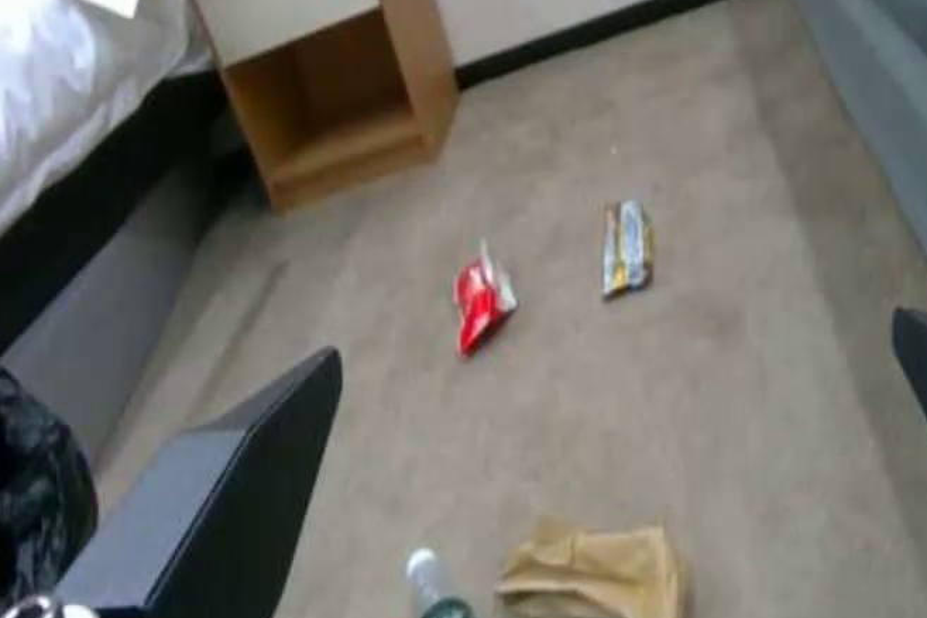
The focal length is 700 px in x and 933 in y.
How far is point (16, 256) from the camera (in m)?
1.03
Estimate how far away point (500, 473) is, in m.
0.82
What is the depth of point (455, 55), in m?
1.77
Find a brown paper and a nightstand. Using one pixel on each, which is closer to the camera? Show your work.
Brown paper: at (572, 572), depth ~ 63.4 cm
Nightstand: at (318, 7), depth ~ 140.4 cm
Compare the depths: 63.4 < 140.4
Closer to the camera: brown paper
